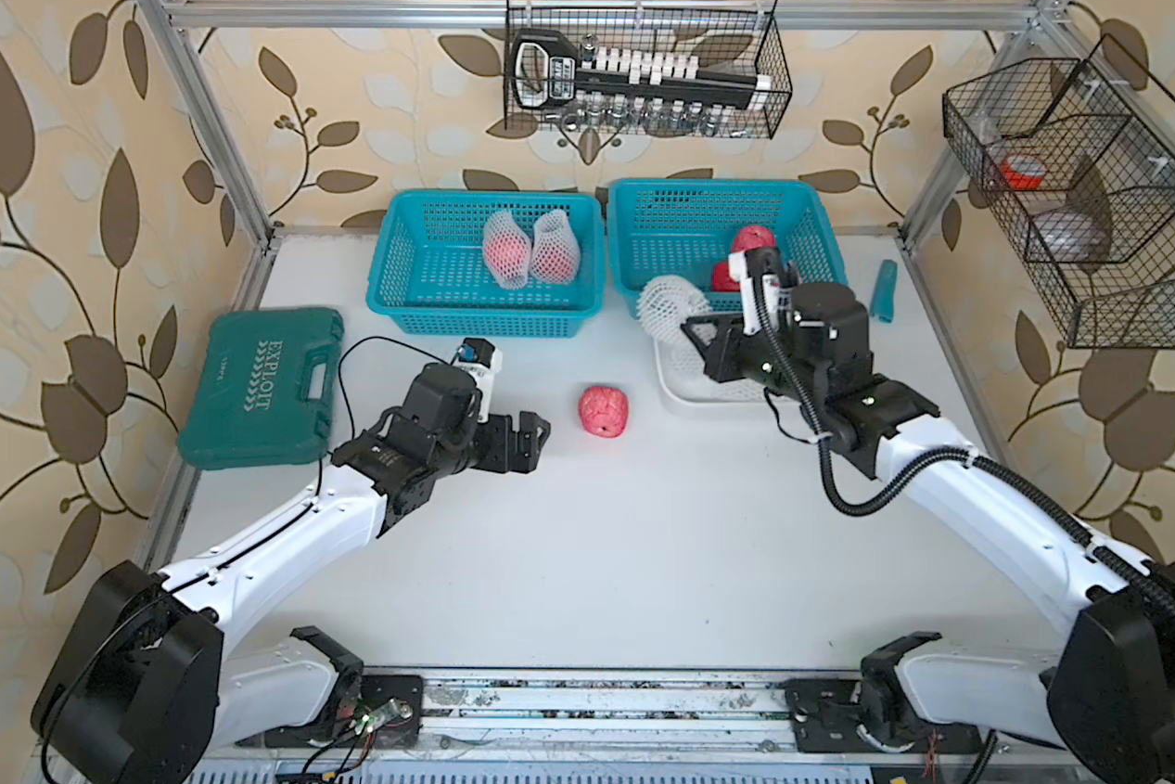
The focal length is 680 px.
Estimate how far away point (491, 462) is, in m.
0.758
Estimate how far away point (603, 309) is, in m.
1.022
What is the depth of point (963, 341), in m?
1.136
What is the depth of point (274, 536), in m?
0.505
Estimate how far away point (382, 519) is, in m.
0.591
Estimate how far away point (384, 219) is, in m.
1.108
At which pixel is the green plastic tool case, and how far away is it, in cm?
(265, 392), 96.5 cm
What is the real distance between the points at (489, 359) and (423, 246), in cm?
47.3
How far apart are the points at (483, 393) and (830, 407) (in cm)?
35.7
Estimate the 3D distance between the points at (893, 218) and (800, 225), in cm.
22.9
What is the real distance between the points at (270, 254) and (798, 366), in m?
0.937
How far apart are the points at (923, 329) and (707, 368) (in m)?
0.564
